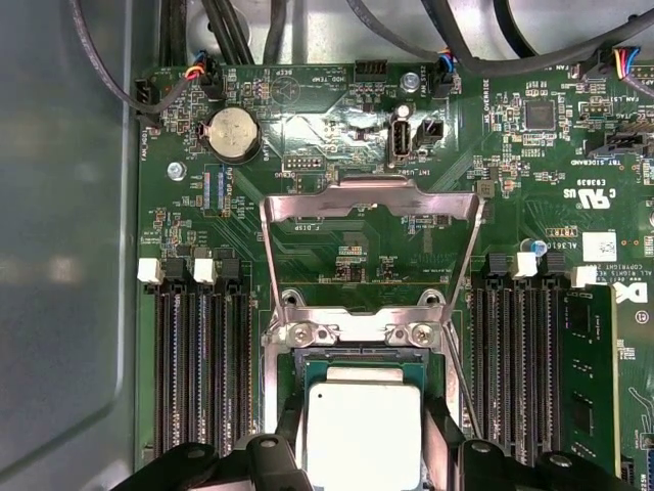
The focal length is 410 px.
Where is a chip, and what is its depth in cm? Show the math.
Pixel: (539, 112)
Edges: (525, 115), (554, 115)
Apparent span = 554 − 525 = 29 px
True span ≈ 1.1 cm
Depth = focal length × true span ÷ apparent span = 410 × 1.1 ÷ 29 = 15.6 cm
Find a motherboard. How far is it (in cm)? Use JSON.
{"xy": [553, 145], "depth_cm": 16.0}
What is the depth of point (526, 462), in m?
0.15
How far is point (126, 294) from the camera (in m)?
0.16
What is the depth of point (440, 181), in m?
0.16
